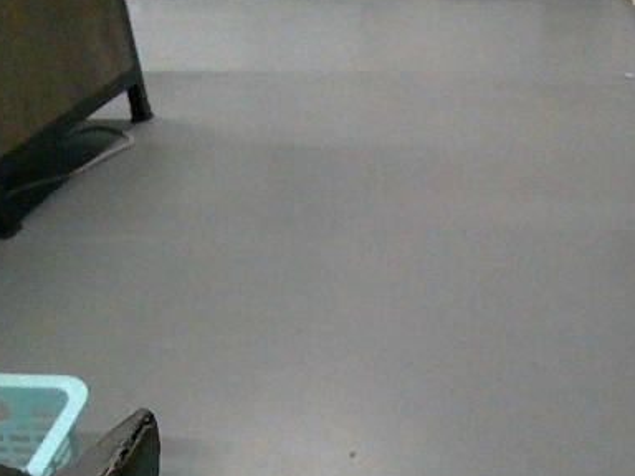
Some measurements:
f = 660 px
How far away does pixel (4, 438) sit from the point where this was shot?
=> 26.2 inches.
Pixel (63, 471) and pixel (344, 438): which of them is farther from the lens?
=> Pixel (344, 438).
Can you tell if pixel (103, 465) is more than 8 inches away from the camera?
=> No.
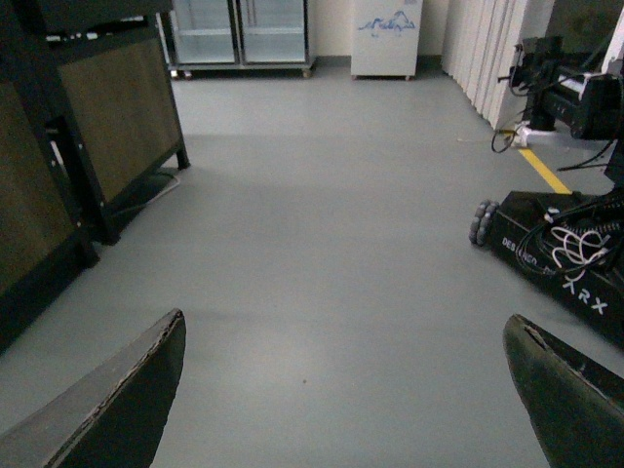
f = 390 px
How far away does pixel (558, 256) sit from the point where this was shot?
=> 33.1 inches.
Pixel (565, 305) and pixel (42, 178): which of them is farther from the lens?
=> Pixel (42, 178).
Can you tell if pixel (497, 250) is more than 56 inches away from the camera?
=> No.
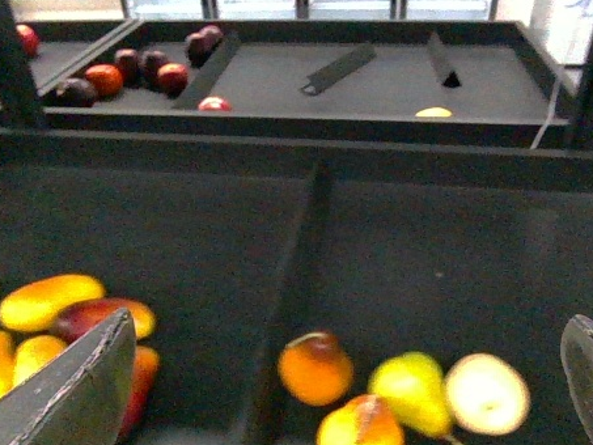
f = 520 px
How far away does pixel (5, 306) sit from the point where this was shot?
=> 25.4 inches.
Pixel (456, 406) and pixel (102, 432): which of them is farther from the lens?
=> Pixel (456, 406).
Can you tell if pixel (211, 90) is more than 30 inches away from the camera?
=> Yes.
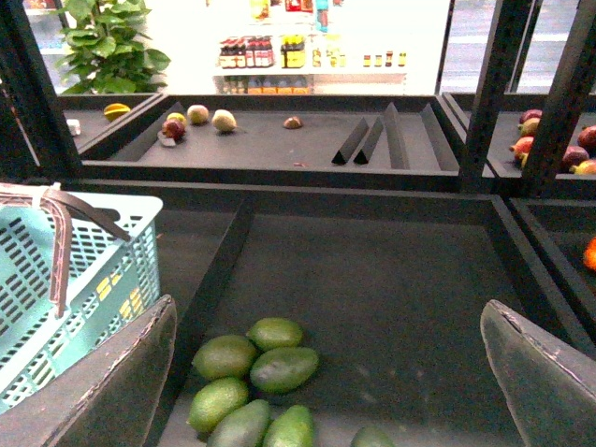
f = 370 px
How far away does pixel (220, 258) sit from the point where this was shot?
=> 28.7 inches.
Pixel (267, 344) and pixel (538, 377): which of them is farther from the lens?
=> Pixel (267, 344).
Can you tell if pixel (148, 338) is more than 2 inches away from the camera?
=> Yes.
